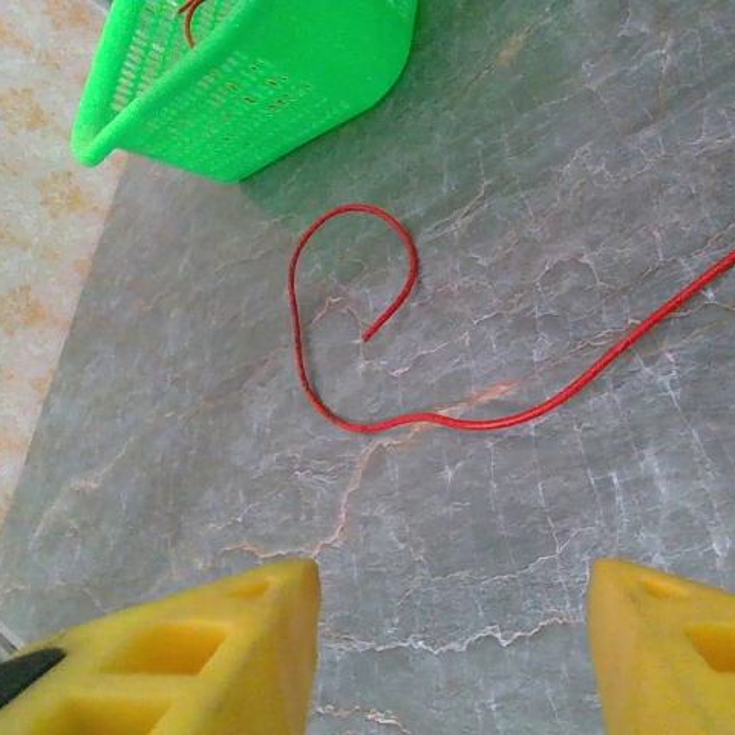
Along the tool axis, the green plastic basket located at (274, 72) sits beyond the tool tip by 26.4 cm.
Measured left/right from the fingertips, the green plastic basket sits 9.0 cm left.
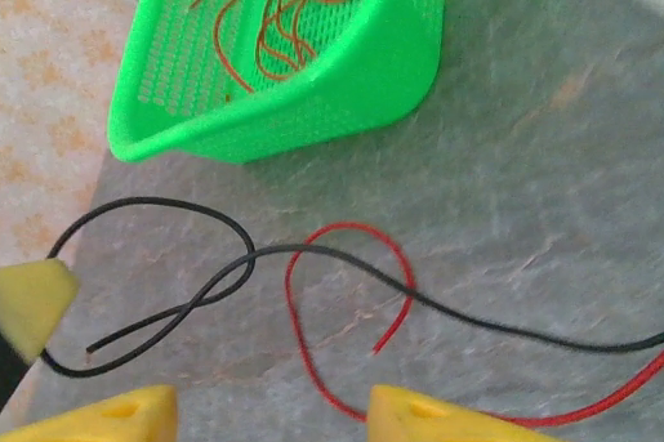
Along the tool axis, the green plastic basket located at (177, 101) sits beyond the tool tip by 34.8 cm.
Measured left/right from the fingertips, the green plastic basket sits 7.9 cm left.
